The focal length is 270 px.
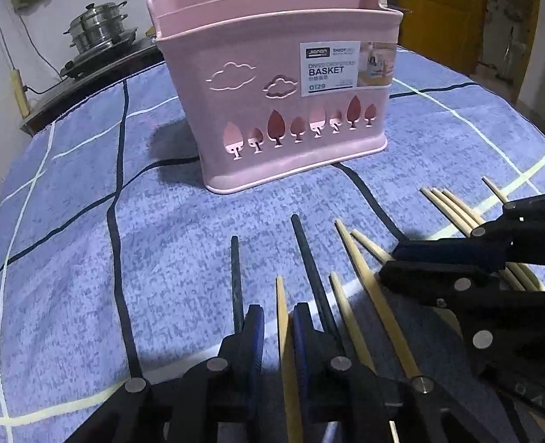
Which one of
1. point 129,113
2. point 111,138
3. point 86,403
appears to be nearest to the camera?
point 86,403

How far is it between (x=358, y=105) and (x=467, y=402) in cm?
18.7

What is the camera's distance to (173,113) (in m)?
0.27

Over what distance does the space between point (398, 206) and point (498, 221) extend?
0.07 metres

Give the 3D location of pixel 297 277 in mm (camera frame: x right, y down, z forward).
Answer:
(13, 29, 135)

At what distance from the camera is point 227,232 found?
156 millimetres

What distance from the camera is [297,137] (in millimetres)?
170

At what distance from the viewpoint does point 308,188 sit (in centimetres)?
17.0

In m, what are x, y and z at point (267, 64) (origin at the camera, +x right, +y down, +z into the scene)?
(-0.003, -0.084, 0.125)

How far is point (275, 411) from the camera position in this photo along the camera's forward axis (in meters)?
0.10

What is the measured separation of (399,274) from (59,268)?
22.3 cm

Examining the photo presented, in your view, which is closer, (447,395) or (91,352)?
(447,395)

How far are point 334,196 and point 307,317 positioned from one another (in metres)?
0.08

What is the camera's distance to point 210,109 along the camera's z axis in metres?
0.14

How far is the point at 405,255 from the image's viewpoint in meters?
0.12

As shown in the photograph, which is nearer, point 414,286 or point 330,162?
point 414,286

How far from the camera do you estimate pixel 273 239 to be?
0.494 ft

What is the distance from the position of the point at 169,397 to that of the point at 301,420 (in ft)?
0.20

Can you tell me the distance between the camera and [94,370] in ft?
0.35

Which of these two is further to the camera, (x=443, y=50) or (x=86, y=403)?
(x=443, y=50)

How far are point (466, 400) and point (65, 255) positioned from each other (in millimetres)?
272

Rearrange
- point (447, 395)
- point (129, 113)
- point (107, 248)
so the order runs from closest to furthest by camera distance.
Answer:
point (447, 395) < point (107, 248) < point (129, 113)

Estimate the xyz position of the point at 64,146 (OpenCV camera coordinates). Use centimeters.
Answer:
(-29.7, -11.5, 28.7)
